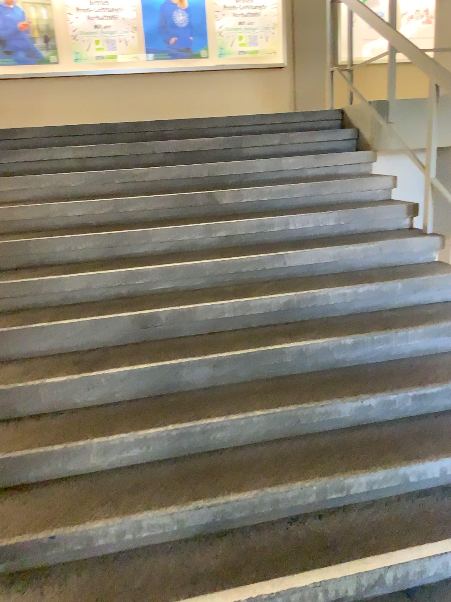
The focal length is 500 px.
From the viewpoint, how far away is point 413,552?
1.75 m

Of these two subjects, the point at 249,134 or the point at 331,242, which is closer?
the point at 331,242

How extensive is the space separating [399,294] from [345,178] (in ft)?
3.62

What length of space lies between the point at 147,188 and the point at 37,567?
7.49ft

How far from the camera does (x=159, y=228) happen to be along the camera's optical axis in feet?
10.0

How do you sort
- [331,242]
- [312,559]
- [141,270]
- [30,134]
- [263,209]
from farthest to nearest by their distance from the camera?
[30,134]
[263,209]
[331,242]
[141,270]
[312,559]

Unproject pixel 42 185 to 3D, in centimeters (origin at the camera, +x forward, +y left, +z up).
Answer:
(323, 118, 70)

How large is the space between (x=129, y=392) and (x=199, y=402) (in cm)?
32

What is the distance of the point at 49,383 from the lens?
7.13 ft

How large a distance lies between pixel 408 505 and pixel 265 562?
63 cm

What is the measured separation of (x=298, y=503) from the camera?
1.93 m

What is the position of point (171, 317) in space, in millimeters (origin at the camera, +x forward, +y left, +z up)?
(2531, 268, -117)

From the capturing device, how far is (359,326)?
254 centimetres

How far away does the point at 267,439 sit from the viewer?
2146 mm

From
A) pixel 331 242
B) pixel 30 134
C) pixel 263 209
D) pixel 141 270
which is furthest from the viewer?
pixel 30 134

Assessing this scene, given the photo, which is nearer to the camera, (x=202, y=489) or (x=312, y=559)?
(x=312, y=559)

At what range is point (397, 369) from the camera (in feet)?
7.98

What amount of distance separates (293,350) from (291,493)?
0.70 m

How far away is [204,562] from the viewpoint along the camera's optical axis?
1.77 meters

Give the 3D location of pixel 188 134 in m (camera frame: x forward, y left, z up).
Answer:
(3.84, 0.28, 1.23)

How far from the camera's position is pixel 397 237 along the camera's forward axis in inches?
122

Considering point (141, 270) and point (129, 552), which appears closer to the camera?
point (129, 552)

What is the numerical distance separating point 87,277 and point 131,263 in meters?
0.26
